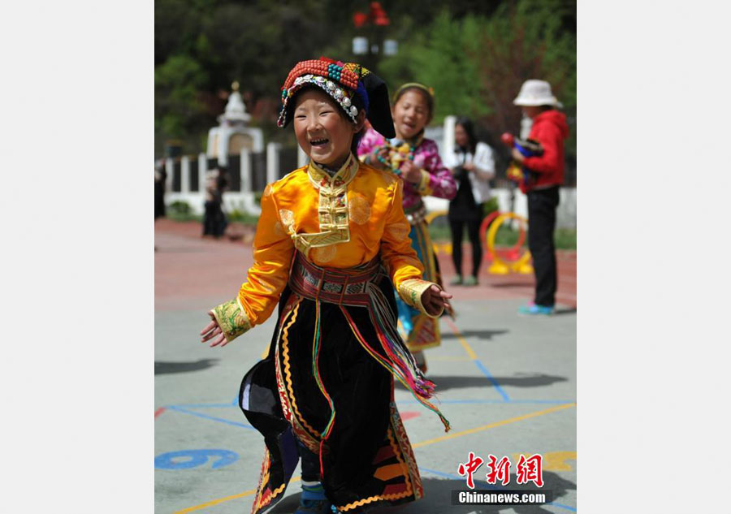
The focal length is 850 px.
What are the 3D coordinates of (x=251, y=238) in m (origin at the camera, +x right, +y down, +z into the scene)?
(-2.71, -0.44, 20.20)

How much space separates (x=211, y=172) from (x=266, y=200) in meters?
18.3

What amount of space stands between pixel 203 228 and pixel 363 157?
648 inches

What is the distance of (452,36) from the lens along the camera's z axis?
105ft

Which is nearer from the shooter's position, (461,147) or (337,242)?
(337,242)

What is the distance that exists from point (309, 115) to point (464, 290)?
749 centimetres

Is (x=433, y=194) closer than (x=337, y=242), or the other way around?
(x=337, y=242)

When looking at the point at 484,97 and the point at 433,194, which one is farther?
the point at 484,97

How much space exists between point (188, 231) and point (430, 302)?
21.2m

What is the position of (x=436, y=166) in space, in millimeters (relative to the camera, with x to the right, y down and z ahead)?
(475, -602, 5680)

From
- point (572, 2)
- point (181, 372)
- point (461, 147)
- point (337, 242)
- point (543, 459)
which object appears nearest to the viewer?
point (337, 242)

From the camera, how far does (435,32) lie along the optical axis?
107 ft

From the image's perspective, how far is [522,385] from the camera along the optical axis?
5918 mm

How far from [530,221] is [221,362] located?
3685mm

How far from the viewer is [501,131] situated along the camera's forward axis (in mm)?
26422

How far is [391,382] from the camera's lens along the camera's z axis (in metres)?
3.69

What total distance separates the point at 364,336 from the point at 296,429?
18.9 inches

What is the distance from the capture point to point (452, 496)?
381cm

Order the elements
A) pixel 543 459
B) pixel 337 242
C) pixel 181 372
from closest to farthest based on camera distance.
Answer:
pixel 337 242, pixel 543 459, pixel 181 372

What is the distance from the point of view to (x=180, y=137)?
44.5 meters

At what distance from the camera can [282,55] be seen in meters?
49.5

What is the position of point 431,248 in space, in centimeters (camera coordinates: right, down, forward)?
(45, -6, 579)

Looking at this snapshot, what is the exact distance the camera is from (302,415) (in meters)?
3.54
